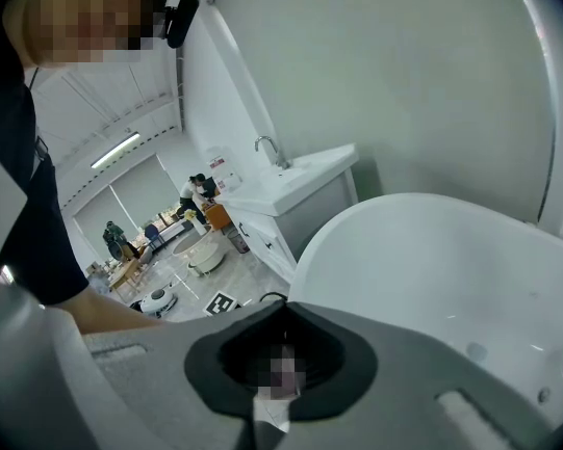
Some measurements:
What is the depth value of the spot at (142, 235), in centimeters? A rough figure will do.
About 400 cm.
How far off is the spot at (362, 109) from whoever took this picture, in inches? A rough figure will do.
About 24 in.
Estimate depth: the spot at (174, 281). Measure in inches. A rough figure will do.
About 83 in.
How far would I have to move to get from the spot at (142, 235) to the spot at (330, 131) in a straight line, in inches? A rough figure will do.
About 225 in.
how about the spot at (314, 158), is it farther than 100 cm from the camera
No.
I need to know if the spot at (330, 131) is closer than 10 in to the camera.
No.
